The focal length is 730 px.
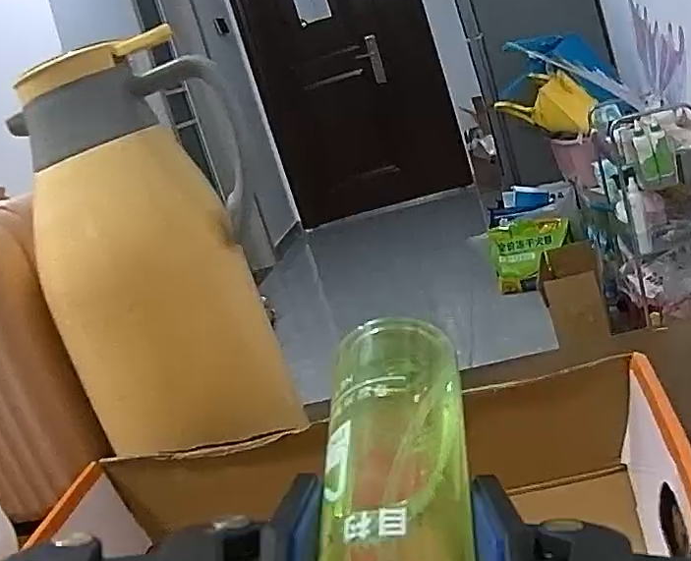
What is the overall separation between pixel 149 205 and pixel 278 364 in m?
0.142

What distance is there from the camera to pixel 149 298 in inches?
17.41

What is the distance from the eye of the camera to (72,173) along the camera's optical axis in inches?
17.16

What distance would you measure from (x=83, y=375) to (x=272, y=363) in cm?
13.1

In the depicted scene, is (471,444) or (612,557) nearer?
(612,557)

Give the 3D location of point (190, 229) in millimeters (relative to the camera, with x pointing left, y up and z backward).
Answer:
(97, 32, -451)

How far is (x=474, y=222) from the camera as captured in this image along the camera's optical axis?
12.976ft

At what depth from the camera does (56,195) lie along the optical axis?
1.446 ft

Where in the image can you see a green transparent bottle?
(395, 496)

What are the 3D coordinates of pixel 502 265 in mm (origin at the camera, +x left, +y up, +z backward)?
(-578, 56, -2660)

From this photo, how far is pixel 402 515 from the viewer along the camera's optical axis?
4.63 inches

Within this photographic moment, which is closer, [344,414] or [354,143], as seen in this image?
[344,414]

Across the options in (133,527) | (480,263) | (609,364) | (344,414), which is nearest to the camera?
(344,414)

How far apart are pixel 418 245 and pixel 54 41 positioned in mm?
2172

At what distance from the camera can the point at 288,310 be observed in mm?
3528

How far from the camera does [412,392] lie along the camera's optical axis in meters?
0.142

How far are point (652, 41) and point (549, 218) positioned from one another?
82.7 cm

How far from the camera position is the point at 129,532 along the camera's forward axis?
43.0cm
